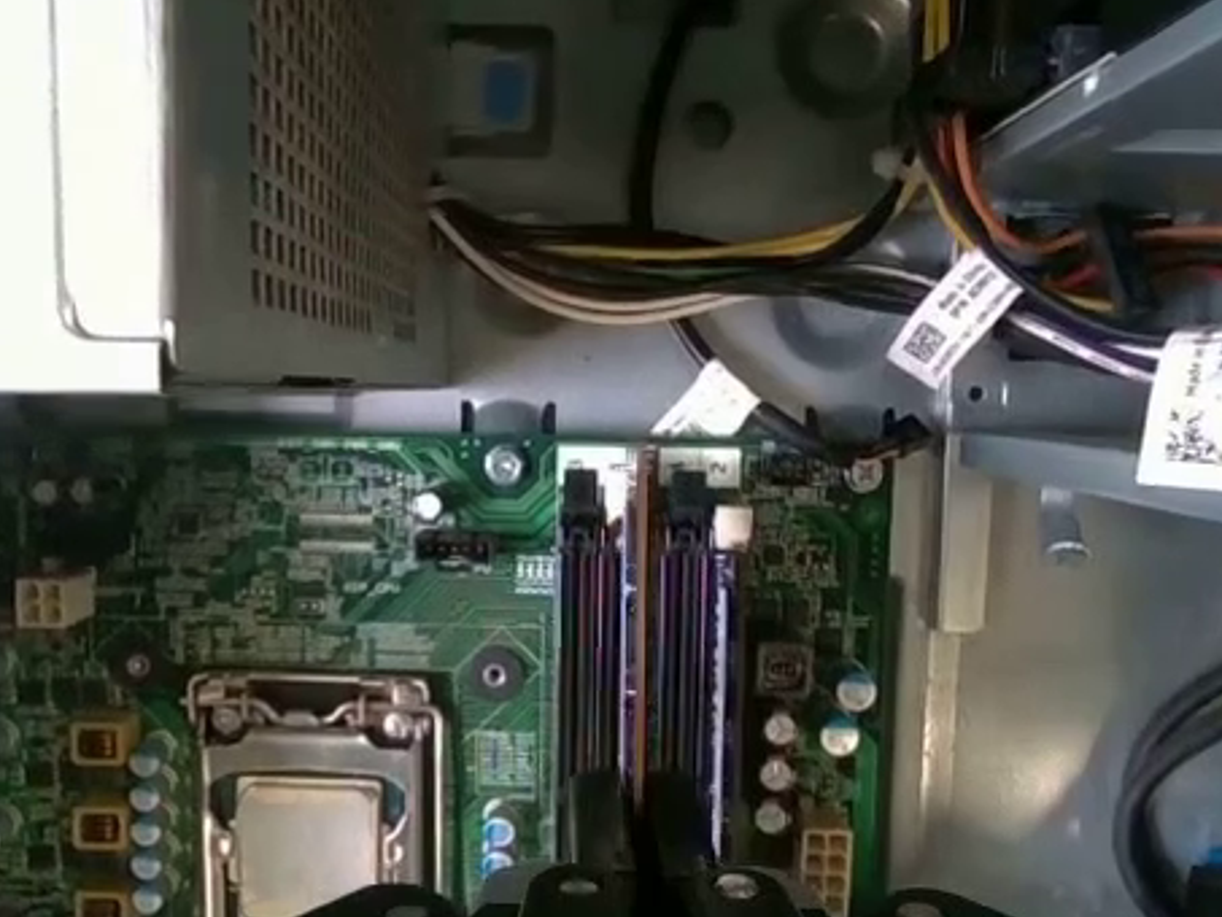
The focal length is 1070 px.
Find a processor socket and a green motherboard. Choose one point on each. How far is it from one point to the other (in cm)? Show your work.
Processor socket: at (325, 770), depth ≈ 21.9 cm
Green motherboard: at (31, 656), depth ≈ 22.3 cm
Difference across the image ≈ 6.7 cm
Depth difference = 22.3 - 21.9 = 0.4 cm
Total distance = √(difference across the image² + depth difference²) = √(6.7² + 0.4²) = 6.7 cm
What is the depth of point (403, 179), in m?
0.17
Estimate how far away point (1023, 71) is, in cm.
14.7
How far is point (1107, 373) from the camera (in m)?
0.20
